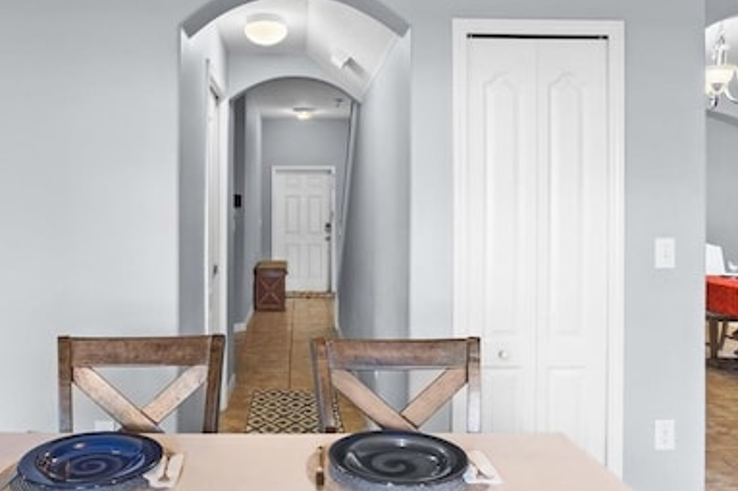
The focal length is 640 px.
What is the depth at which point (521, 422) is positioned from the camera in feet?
8.65

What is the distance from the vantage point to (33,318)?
236 centimetres

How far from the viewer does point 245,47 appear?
4.73 m

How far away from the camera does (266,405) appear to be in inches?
167

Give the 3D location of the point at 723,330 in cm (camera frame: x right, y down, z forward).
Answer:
(298, 71, 589)

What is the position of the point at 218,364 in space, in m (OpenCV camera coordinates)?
(-0.40, 0.32, 1.67)

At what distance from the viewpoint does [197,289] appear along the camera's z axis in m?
3.20

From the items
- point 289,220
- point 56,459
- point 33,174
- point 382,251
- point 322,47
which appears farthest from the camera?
point 289,220

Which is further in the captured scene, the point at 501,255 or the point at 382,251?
the point at 382,251

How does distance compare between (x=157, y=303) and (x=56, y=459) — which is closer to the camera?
(x=56, y=459)

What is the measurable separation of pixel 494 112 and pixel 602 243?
0.66 m

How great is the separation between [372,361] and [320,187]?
8664 mm

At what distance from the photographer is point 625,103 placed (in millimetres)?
2585

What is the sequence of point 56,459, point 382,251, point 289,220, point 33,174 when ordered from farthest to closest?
point 289,220
point 382,251
point 33,174
point 56,459

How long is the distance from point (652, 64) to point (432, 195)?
3.23 feet

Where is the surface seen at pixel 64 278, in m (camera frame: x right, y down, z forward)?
(-1.18, 0.13, 2.36)

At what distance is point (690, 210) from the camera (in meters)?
2.63

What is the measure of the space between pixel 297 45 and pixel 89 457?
4051 millimetres

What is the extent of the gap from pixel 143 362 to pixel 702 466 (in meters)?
2.21

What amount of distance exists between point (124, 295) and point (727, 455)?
3.24 metres

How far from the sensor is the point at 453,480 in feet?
3.97

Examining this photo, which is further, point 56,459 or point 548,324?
point 548,324

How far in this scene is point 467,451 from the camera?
1.42m
